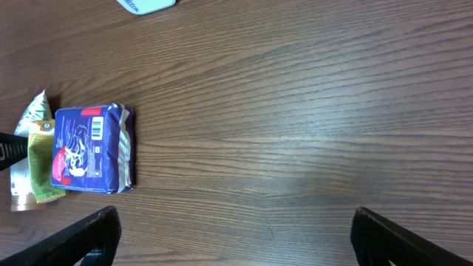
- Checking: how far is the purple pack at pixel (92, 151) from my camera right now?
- about 35.0 centimeters
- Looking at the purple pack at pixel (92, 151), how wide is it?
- about 12.6 centimeters
